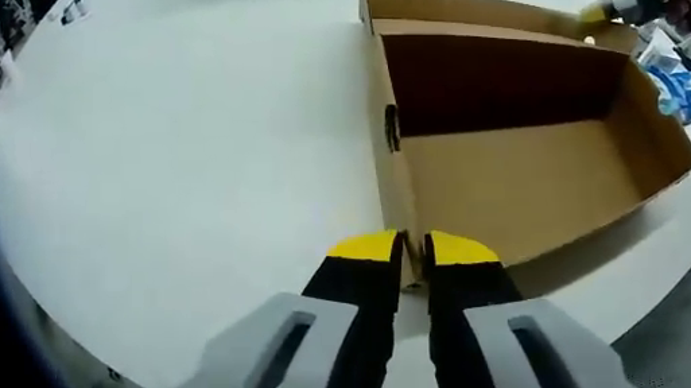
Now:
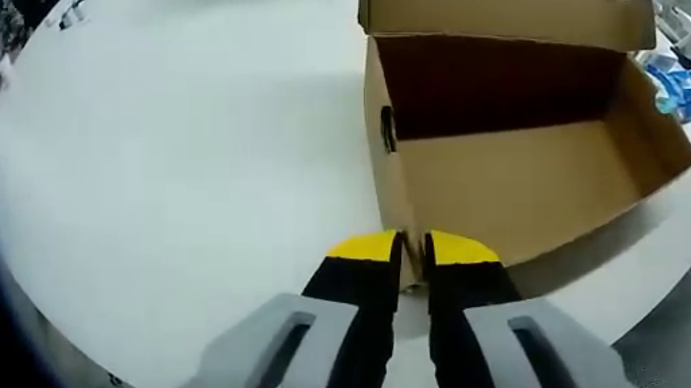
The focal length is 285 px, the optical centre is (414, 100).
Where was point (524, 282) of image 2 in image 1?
[524, 282]
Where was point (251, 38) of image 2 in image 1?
[254, 33]
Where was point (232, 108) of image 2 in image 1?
[234, 103]
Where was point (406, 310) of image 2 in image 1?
[406, 309]
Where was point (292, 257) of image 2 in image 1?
[294, 254]
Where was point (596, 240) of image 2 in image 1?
[597, 241]
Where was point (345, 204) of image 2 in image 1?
[347, 200]
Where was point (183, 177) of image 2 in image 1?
[185, 172]
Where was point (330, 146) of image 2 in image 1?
[333, 142]
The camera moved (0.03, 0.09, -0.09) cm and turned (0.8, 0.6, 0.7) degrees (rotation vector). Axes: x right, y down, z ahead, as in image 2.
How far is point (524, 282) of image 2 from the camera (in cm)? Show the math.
Match in image 1: (524, 282)
Lens distortion: too large to triangulate
Depth by eye ≈ 17.3 cm
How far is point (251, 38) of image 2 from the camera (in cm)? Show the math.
Match in image 1: (254, 33)
Lens distortion: too large to triangulate
Depth by eye ≈ 30.3 cm
